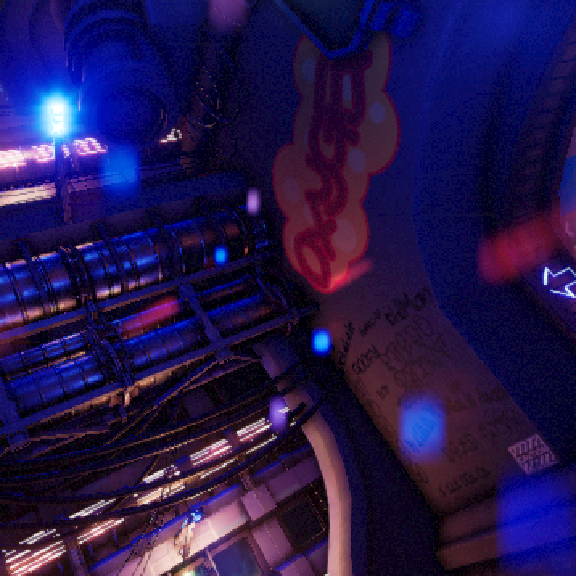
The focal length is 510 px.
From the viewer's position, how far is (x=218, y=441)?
15.9 metres

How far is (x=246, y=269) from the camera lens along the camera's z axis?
20.4 m

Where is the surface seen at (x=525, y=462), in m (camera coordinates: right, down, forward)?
(4.87, 3.61, 10.85)

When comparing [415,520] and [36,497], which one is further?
[415,520]

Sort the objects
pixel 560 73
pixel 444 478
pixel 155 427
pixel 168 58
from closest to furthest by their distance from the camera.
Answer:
1. pixel 560 73
2. pixel 444 478
3. pixel 168 58
4. pixel 155 427

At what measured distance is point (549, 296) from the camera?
1240 centimetres

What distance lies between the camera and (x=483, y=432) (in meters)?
11.5

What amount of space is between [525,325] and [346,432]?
17.1 ft

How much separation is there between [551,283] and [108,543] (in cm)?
1344

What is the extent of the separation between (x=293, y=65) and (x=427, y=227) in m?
5.33

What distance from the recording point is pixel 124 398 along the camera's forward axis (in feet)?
40.3

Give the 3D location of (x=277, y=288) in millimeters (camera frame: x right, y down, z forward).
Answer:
(-336, 31, 15002)

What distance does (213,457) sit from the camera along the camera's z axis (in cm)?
1512

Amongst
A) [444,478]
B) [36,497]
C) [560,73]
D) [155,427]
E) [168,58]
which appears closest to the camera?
[36,497]

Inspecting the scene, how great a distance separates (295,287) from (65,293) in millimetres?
6479

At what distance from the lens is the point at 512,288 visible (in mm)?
12581

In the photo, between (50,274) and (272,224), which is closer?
(50,274)

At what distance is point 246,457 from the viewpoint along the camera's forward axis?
15554 mm

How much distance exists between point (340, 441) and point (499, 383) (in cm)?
460

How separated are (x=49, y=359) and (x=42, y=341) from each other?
0.65 meters

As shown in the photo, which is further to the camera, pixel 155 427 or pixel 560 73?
pixel 155 427

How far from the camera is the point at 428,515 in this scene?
13.5 meters

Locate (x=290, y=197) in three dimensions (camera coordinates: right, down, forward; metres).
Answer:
(0.04, -2.57, 14.62)
